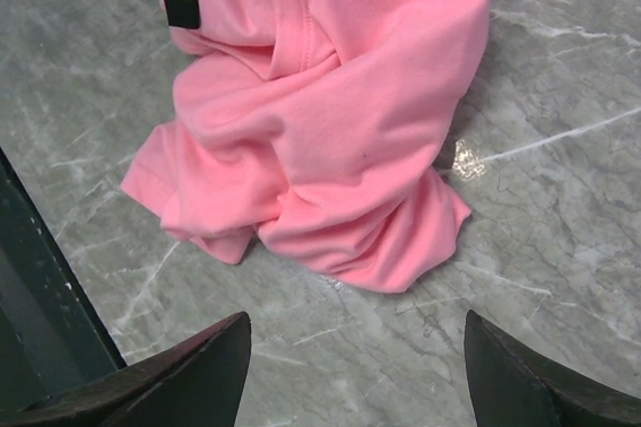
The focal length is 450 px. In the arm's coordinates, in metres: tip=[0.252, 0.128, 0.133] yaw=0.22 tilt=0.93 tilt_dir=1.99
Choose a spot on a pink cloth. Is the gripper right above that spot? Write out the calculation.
Pink cloth: pixel (302, 141)
Where the gripper would land: (415, 305)
Gap right in the picture ≈ -0.046 m
Gap up in the picture ≈ 0.084 m
Picture right, in the arm's axes = (cos(yaw), sin(yaw)) = (cos(0.22), sin(0.22)) = (0.976, 0.218)
Picture up, in the arm's axes = (-sin(yaw), cos(yaw)) = (-0.218, 0.976)
Move = gap right × picture right + gap up × picture up = -0.046 × (0.976, 0.218) + 0.084 × (-0.218, 0.976) = (-0.063, 0.072) m
New position = tip + move = (0.252, 0.128) + (-0.063, 0.072) = (0.189, 0.200) m
Length of the move = √((-0.063)² + 0.072²) = 0.096 m
Lined up (within 0.02 m)? 0.096 ≥ 0.02, so no
